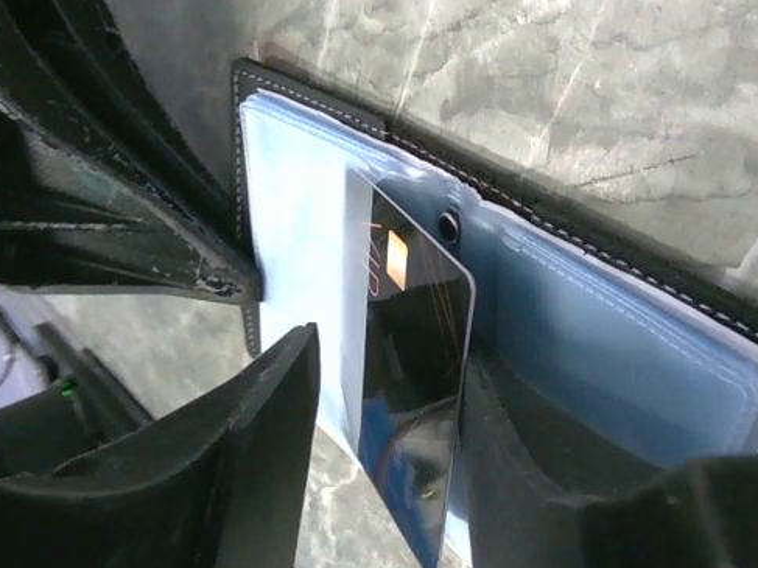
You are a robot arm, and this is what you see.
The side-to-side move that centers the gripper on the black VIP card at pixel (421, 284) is 0.8 cm to the right.
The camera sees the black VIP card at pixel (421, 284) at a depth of 14.5 cm.
